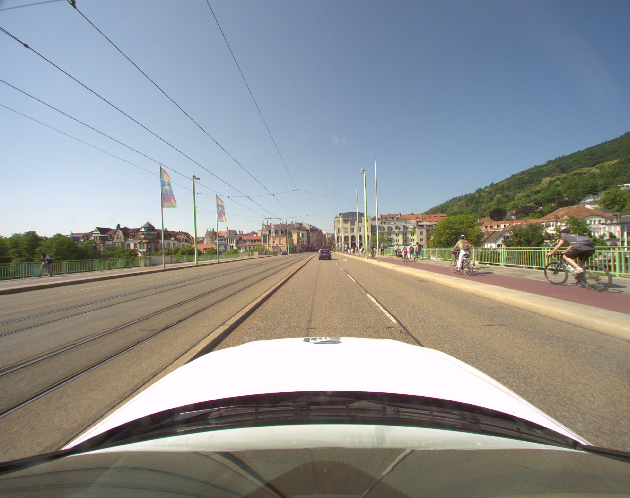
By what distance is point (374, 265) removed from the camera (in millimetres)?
20503

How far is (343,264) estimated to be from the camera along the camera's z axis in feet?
72.3

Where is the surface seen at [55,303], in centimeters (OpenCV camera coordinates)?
(-813, 170, 725)

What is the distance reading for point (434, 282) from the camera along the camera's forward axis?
9797 millimetres

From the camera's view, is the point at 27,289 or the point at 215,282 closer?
the point at 215,282

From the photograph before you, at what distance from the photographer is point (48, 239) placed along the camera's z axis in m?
74.7

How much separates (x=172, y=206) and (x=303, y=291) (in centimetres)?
2092

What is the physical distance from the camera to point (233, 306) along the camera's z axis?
5989mm

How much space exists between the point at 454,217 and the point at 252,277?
65.4 metres

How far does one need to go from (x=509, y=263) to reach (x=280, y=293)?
1232 centimetres

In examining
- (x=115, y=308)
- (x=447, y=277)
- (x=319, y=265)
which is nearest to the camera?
(x=115, y=308)

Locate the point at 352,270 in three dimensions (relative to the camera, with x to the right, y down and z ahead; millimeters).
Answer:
(2300, 1538, 16407)

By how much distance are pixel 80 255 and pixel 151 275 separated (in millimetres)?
89615

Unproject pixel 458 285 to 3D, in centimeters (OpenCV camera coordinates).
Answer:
(489, 131, 827)

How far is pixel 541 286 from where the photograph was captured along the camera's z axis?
704 centimetres

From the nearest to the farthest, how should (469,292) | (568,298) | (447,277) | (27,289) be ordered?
(568,298) → (469,292) → (447,277) → (27,289)

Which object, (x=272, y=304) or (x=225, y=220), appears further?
(x=225, y=220)

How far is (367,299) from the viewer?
22.4 ft

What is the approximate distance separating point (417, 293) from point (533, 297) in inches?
110

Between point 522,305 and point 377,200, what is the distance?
17.9 meters

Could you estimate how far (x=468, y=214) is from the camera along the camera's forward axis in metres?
62.5

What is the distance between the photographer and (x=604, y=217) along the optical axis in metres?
79.9

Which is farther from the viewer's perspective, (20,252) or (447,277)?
(20,252)
